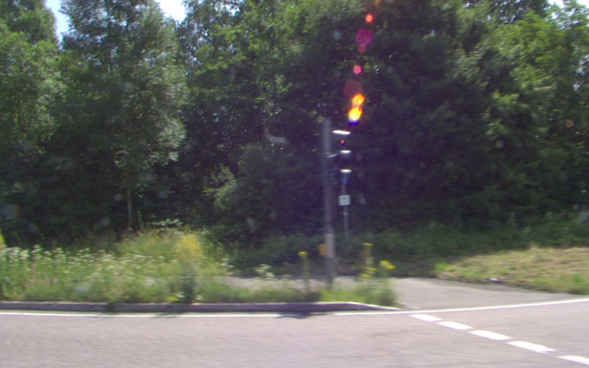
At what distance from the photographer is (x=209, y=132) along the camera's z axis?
27.8 m

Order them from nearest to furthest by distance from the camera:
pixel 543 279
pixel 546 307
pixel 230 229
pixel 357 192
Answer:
pixel 546 307
pixel 543 279
pixel 230 229
pixel 357 192

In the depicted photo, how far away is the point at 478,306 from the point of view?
823cm

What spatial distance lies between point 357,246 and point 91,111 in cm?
1048

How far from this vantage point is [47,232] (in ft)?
59.6

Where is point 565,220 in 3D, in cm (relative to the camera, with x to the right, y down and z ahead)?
(1031, 131, 1749)

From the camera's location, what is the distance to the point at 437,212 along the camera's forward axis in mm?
16970

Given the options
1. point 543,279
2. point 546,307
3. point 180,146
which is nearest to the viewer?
point 546,307

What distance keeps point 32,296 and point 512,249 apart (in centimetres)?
1342

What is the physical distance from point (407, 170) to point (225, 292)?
10.4 metres

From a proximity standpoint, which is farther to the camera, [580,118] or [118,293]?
[580,118]

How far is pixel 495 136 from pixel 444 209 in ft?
10.1

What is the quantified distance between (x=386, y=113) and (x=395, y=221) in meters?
3.71

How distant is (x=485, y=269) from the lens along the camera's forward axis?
11.6 metres

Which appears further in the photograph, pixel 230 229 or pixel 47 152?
pixel 47 152

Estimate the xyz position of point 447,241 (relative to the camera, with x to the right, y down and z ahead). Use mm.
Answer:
(4852, 1753, 14723)

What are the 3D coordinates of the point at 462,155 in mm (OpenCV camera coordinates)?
(6056, -985, 16856)

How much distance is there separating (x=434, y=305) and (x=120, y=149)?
51.7ft

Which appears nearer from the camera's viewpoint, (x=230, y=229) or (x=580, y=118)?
(x=230, y=229)

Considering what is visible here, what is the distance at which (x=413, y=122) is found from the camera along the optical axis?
16454mm

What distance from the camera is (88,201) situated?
61.7ft

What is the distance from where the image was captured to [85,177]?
1883 cm

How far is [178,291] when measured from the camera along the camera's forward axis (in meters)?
8.72
